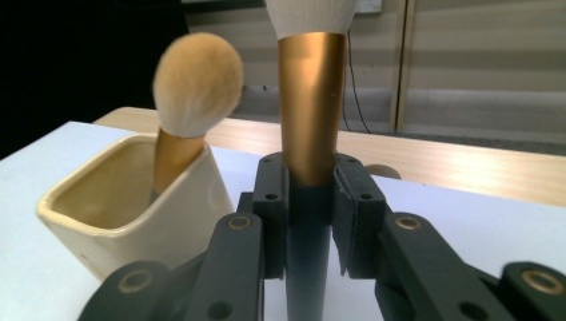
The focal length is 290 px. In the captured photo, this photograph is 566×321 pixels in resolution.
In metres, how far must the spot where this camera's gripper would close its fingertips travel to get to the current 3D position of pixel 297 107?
0.04

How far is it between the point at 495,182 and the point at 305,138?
0.987 feet

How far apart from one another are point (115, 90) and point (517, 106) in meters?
1.87

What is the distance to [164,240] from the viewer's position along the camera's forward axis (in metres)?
0.15

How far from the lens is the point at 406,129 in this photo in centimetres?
148.1

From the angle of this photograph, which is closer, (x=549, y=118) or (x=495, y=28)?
(x=495, y=28)

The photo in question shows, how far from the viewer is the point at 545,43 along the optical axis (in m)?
1.04

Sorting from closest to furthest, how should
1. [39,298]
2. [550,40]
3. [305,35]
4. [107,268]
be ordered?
1. [305,35]
2. [107,268]
3. [39,298]
4. [550,40]

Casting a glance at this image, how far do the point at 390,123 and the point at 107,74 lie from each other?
1.36 m

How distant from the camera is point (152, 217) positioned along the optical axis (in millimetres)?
141

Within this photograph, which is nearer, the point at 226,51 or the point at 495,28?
the point at 226,51

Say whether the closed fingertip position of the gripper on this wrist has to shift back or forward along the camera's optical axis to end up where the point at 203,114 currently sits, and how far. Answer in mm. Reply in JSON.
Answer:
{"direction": "forward", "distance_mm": 32}

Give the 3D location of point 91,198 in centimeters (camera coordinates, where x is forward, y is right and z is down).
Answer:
(19.1, -12.6, 2.6)

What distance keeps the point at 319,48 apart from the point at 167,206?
11.5 cm

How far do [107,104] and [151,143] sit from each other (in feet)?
4.42

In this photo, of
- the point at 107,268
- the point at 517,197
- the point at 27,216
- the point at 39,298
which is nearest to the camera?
the point at 107,268

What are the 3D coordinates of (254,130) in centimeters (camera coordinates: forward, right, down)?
(44.0, -4.3, -4.5)

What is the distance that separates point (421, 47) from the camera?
3.943ft

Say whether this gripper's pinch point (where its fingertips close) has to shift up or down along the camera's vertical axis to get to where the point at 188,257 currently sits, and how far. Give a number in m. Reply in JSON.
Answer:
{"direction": "down", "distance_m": 0.050}

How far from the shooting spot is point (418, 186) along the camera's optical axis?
0.27 metres

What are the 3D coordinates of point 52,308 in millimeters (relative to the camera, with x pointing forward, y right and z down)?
(232, -185, 119)

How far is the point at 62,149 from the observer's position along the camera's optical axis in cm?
44.5

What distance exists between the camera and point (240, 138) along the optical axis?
0.43 metres

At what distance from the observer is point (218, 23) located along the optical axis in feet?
4.81

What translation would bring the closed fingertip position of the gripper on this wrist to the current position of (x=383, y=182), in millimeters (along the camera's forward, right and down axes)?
(170, 90, 16)

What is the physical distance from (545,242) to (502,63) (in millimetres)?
1221
